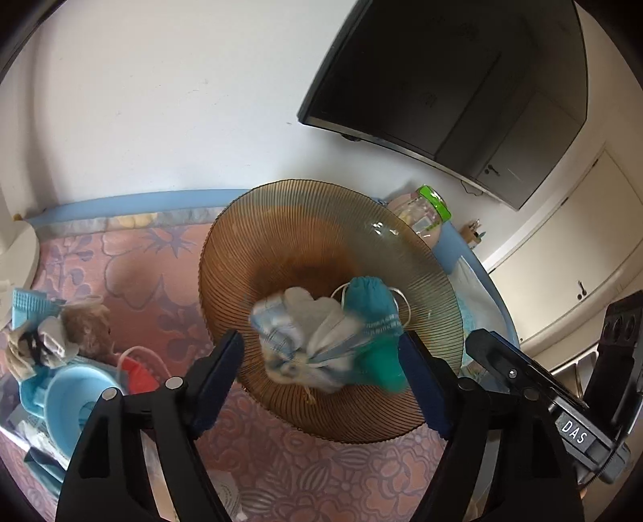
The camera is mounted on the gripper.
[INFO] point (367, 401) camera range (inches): 7.2
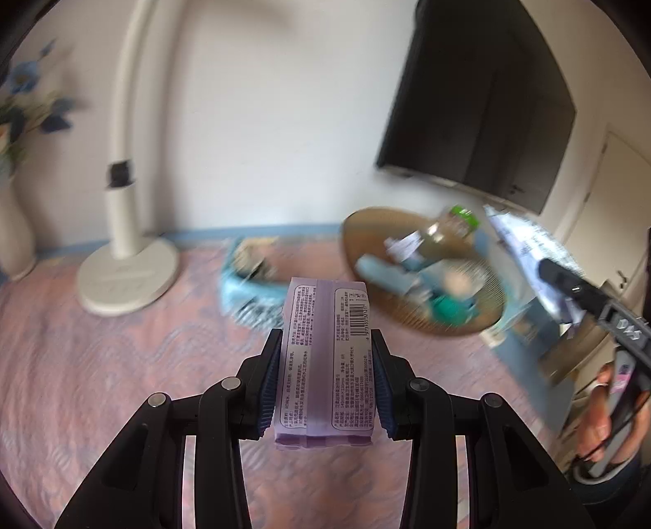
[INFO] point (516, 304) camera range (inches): 13.8
